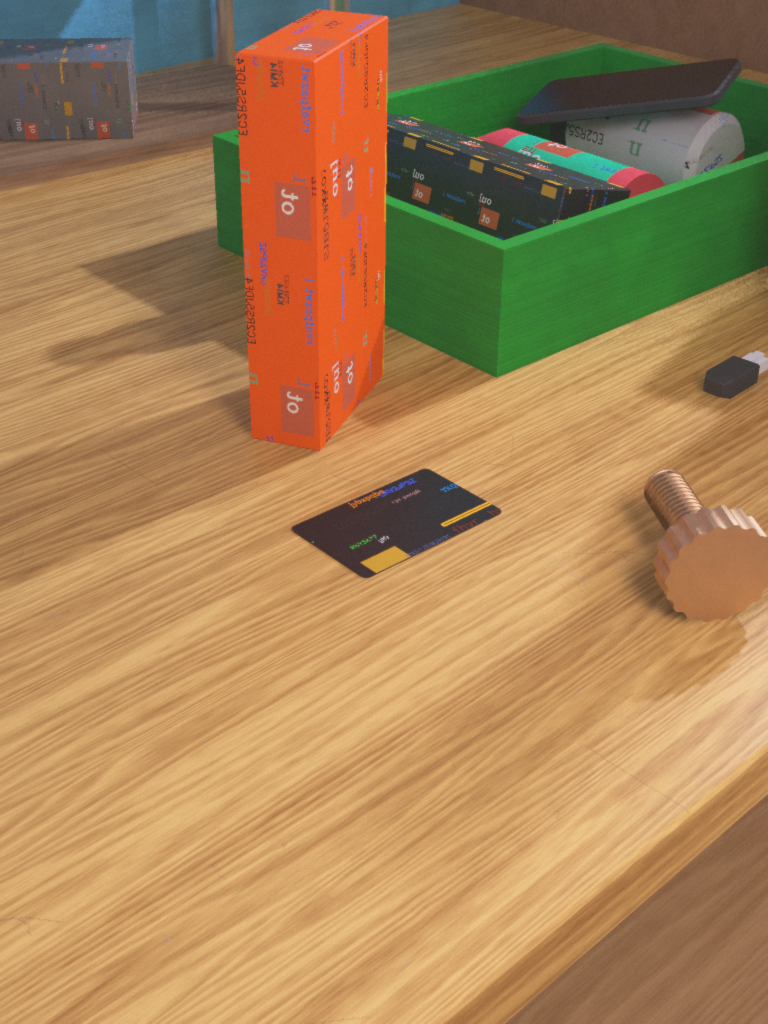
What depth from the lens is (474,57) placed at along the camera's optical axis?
138.2 centimetres

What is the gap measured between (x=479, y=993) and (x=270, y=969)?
0.212ft

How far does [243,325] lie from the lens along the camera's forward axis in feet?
2.77

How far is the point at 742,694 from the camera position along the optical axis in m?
0.56

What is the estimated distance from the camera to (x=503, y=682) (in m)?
0.56

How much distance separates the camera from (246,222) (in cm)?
66.6

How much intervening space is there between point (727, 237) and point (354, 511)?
361 mm

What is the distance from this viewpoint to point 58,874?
0.47 meters

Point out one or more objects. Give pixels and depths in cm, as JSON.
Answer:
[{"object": "box", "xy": [313, 221], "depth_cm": 65.4}, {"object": "phone", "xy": [631, 92], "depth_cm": 98.7}]

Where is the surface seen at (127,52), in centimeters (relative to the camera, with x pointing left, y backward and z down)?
(19.9, -110.4, -35.6)

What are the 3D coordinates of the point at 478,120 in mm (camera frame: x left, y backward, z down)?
(-70, -1059, -291)

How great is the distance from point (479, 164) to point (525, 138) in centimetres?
12.0

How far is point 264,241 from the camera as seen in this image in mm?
668

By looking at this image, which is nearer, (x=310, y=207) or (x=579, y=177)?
(x=310, y=207)

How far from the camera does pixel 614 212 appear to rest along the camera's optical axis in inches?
31.56

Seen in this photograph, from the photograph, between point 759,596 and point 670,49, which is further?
point 670,49

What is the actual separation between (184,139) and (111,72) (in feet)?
0.24

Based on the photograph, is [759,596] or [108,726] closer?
[108,726]
